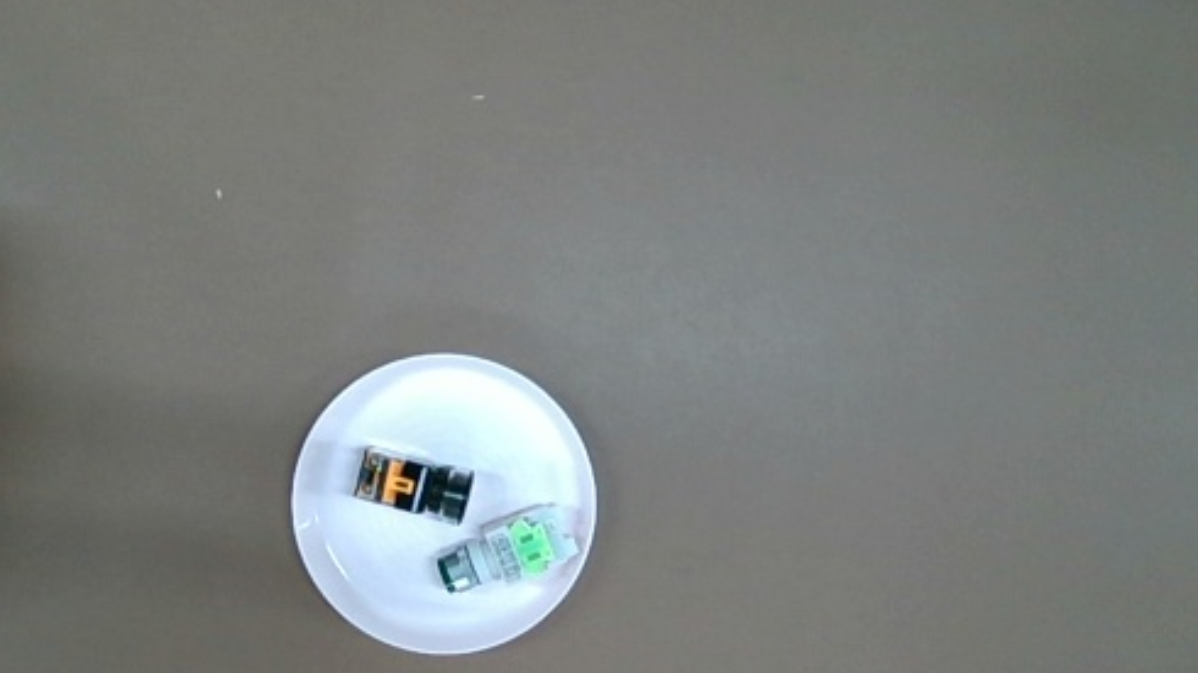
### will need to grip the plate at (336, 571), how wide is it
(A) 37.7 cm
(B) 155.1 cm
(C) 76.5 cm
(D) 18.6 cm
D

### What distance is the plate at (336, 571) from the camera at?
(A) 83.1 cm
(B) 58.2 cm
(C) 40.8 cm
B

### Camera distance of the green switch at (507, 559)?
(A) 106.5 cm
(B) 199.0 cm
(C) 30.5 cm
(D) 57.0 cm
D

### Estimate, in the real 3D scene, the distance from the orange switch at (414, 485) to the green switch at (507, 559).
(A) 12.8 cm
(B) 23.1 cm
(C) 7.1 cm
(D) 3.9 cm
C

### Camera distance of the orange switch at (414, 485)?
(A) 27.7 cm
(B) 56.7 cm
B

